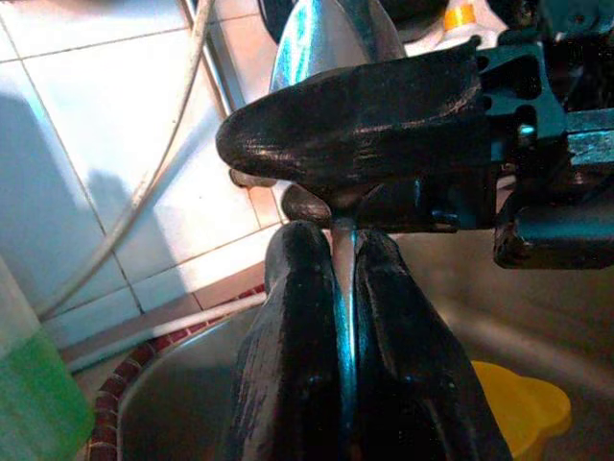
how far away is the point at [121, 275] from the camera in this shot 42.5 cm
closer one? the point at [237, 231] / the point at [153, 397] The point at [153, 397]
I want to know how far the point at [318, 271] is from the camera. 7.4 cm
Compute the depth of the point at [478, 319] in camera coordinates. 46.3 cm
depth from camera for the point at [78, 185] 39.2 cm
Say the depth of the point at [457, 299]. 47.7 cm
